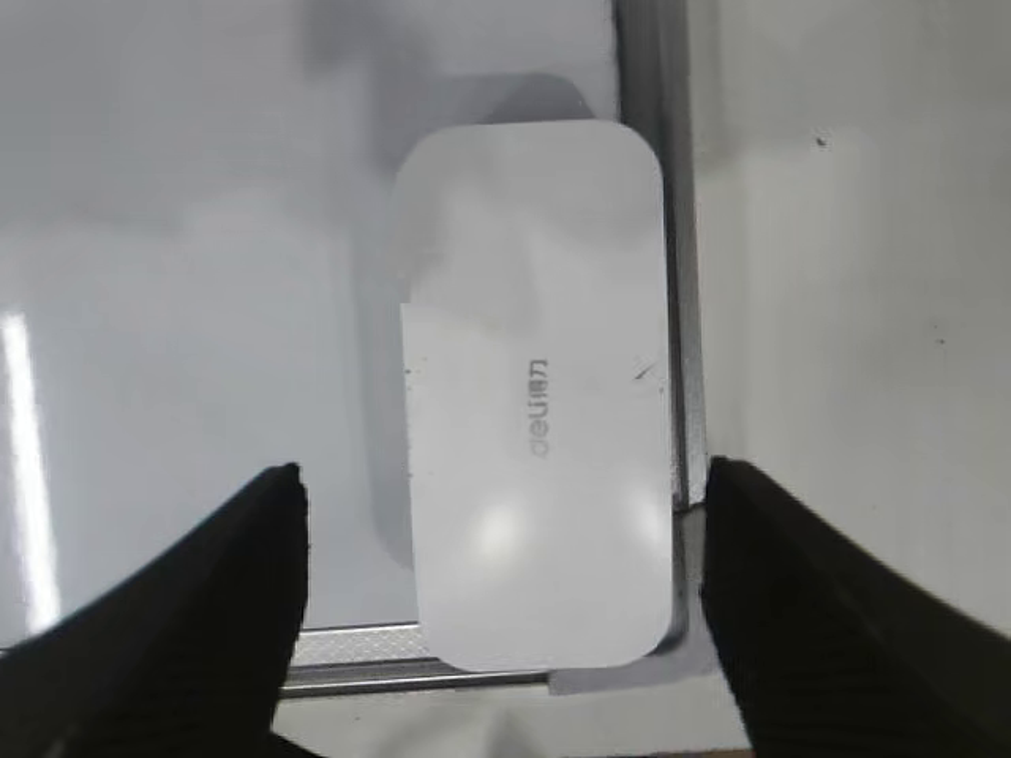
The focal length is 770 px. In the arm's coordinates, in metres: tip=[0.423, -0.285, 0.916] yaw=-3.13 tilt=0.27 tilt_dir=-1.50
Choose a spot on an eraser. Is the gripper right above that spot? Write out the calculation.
Eraser: pixel (536, 397)
Going straight down, the gripper lands at: (500, 423)
Gap right in the picture: about 0.008 m
Gap up in the picture: about 0.006 m
Picture right, in the arm's axes = (cos(yaw), sin(yaw)) = (cos(-3.13), sin(-3.13)) = (-1.000, -0.012)
Picture up, in the arm's axes = (-sin(yaw), cos(yaw)) = (0.012, -1.000)
Move = gap right * picture right + gap up * picture up = 0.008 * (-1.000, -0.012) + 0.006 * (0.012, -1.000) = (-0.008, -0.006) m
New position = tip + move = (0.423, -0.285) + (-0.008, -0.006) = (0.415, -0.291) m
Distance to move = sqrt((-0.008)^2 + (-0.006)^2) = 0.010 m
Lined up (within 0.02 m)? 0.010 < 0.02, so yes
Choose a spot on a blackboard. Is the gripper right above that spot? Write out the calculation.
Blackboard: pixel (191, 316)
Going straight down, the gripper lands at: (500, 423)
Gap right in the picture: about -0.083 m
Gap up in the picture: about 0.020 m
Picture right, in the arm's axes = (cos(yaw), sin(yaw)) = (cos(-3.13), sin(-3.13)) = (-1.000, -0.012)
Picture up, in the arm's axes = (-sin(yaw), cos(yaw)) = (0.012, -1.000)
Move = gap right * picture right + gap up * picture up = -0.083 * (-1.000, -0.012) + 0.020 * (0.012, -1.000) = (0.083, -0.019) m
New position = tip + move = (0.423, -0.285) + (0.083, -0.019) = (0.506, -0.304) m
Distance to move = sqrt(0.083^2 + (-0.019)^2) = 0.085 m
Lined up (within 0.02 m)? 0.085 >= 0.02, so no
